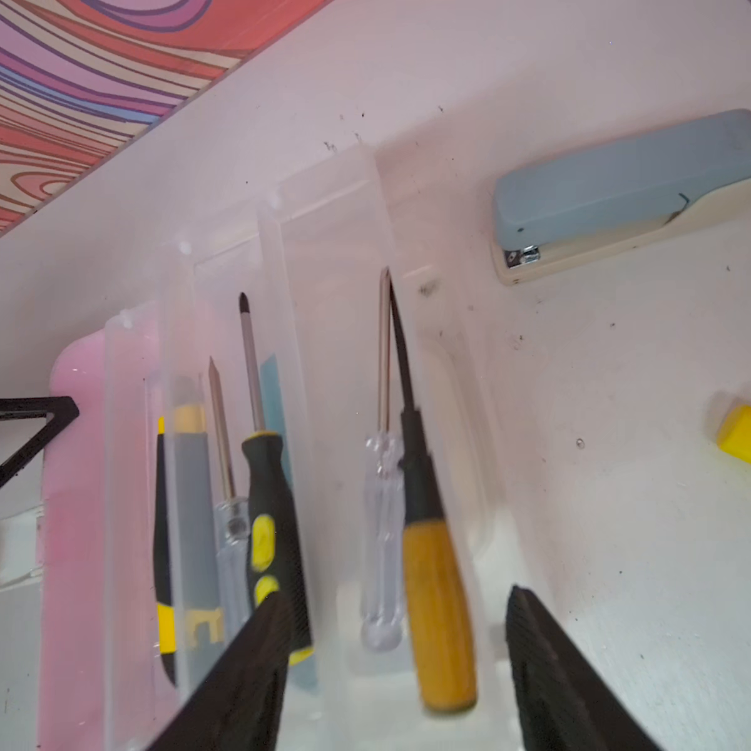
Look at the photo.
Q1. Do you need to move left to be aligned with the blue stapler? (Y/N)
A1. N

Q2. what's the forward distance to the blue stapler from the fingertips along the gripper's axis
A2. 18.0 cm more.

